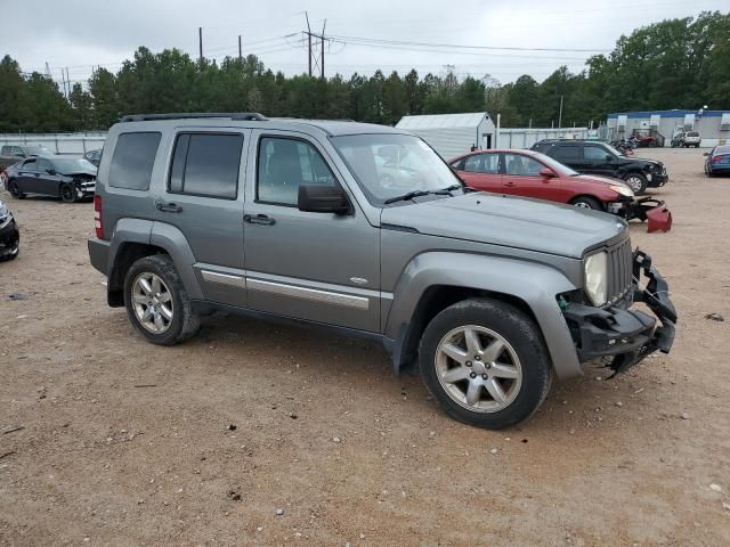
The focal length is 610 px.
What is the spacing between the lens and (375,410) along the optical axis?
4293 mm

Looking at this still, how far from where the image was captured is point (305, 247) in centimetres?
446

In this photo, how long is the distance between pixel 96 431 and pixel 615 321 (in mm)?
3387

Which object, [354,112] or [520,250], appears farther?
[354,112]

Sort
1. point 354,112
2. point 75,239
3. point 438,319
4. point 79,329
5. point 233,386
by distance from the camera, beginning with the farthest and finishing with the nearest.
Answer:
point 354,112 → point 75,239 → point 79,329 → point 233,386 → point 438,319

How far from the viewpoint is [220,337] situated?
19.1ft

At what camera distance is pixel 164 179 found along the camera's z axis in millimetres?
5246

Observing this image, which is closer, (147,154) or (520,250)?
(520,250)

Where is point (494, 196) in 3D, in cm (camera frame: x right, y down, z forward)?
(104, -62, 491)

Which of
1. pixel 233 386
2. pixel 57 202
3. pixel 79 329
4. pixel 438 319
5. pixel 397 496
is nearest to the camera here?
pixel 397 496

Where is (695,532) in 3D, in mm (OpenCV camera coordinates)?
(1606, 1262, 2963)

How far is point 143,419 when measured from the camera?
419 centimetres

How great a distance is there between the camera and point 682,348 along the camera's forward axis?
5.36m

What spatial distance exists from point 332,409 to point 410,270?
1.15 meters

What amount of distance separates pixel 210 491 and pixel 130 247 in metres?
3.01

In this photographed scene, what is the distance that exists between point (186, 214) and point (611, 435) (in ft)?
11.9

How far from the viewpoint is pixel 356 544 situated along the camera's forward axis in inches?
115

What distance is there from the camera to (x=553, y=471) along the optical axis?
3518 millimetres

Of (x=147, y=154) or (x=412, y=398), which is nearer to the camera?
(x=412, y=398)

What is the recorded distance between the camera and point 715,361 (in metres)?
5.04

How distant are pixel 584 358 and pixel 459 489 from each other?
1065 mm

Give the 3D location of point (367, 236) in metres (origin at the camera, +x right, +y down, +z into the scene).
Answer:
(0.02, -0.25, 4.18)

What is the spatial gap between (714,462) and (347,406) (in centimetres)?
232
